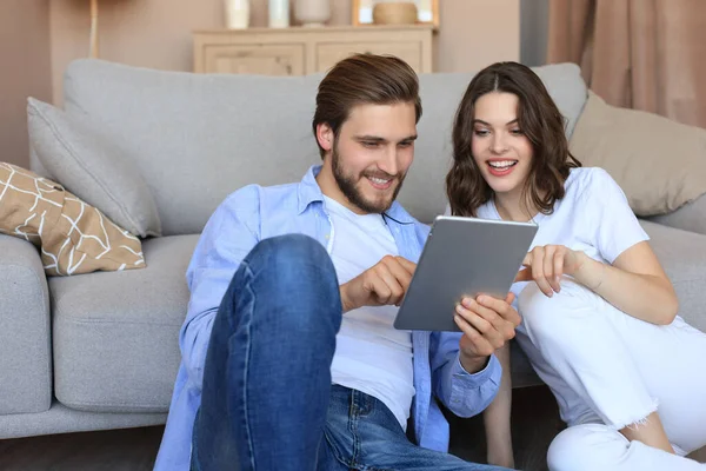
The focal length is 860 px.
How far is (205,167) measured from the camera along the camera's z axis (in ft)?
7.47

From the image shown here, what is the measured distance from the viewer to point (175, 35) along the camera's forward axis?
4.88 meters

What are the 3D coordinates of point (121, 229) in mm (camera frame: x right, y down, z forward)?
(-533, -15, 1981)

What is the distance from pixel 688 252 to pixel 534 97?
543mm

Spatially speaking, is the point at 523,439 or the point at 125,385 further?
the point at 523,439

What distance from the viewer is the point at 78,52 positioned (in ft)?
15.9

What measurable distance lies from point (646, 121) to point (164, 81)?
1325 mm

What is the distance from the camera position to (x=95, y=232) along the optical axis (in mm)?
1873

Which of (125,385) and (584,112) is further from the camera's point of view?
(584,112)

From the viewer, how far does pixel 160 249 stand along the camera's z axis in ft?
6.73

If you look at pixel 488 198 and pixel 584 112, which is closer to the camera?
pixel 488 198

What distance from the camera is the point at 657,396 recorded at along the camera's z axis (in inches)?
57.5

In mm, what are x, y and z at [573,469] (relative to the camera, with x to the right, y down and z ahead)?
(347, 367, 1353)

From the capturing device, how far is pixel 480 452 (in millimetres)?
1988

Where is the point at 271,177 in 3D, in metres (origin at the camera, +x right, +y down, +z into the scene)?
(-0.22, -0.15, 2.28)

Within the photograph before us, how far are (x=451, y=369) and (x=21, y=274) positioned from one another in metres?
0.80

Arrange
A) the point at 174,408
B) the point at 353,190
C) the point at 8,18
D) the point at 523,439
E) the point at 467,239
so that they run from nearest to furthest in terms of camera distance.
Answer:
the point at 467,239 → the point at 174,408 → the point at 353,190 → the point at 523,439 → the point at 8,18

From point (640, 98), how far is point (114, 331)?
7.53 ft

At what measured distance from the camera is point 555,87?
2475 mm

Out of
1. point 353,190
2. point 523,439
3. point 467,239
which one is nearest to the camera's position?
point 467,239

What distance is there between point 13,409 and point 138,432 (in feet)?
1.72

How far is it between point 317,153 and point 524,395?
0.88 meters

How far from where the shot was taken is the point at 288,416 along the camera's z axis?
0.94 m
